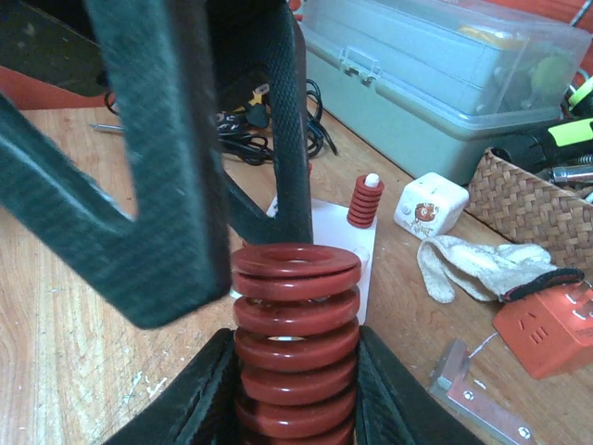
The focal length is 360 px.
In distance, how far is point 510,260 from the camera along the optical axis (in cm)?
33.5

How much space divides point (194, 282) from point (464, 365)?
0.298 m

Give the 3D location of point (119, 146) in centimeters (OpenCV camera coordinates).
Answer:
(-23.5, -10.0, 48.5)

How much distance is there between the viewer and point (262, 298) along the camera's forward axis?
0.234 ft

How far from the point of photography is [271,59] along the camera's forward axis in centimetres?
11.0

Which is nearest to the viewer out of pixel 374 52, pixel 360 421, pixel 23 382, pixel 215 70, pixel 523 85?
pixel 360 421

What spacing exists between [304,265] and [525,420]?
0.976 ft

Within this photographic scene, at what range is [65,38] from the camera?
0.092 meters

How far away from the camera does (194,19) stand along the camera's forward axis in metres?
0.047

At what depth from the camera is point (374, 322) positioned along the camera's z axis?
320mm

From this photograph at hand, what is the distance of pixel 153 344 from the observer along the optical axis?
0.272 m

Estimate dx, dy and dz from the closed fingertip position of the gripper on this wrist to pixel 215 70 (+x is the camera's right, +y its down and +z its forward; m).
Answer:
(-0.026, -0.082, 0.022)

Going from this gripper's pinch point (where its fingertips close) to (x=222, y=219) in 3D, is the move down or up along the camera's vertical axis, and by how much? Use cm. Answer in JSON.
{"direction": "up", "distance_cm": 3.3}

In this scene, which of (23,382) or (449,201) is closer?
(23,382)

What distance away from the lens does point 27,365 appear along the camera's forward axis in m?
0.246

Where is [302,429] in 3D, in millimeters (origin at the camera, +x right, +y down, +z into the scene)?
(2, 41, 70)

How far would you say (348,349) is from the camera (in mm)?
75

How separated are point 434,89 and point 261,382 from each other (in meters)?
0.476

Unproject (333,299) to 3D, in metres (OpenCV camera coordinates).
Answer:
(0.008, 0.016, 0.074)

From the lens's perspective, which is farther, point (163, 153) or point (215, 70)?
point (215, 70)

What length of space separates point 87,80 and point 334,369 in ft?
0.355

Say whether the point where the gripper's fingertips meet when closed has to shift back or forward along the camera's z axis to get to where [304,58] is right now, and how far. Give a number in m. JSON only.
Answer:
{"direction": "forward", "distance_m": 0.023}

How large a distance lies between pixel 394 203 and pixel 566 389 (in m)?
0.258

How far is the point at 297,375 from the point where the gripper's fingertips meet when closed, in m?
0.024

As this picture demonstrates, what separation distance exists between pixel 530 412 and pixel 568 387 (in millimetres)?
51

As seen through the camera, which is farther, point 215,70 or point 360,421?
point 215,70

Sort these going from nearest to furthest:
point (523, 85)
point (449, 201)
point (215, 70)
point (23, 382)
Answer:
point (215, 70)
point (23, 382)
point (449, 201)
point (523, 85)
